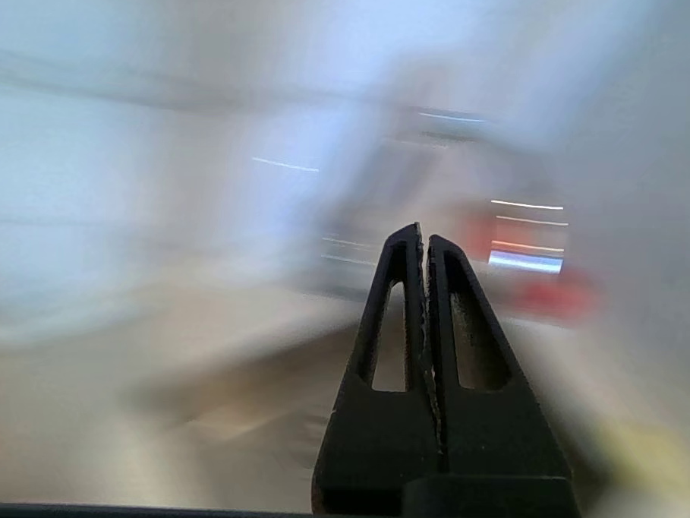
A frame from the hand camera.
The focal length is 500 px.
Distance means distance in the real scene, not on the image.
**Question:** distance pixel (171, 44) and pixel (593, 313)
**Answer:** ~725 millimeters

**Question:** Say the depth of pixel (593, 313).
**Answer:** ~784 millimeters

**Question:** Of the two, pixel (157, 228) and pixel (77, 141), which is closest to the camera?
**Answer:** Pixel (77, 141)

**Question:** Let me know the depth of pixel (80, 413).
**Answer:** ~478 millimeters

**Question:** Quick one: depth of pixel (41, 168)?
**Answer:** ~367 millimeters

**Question:** distance camera pixel (594, 187)
**Answer:** ~757 millimeters

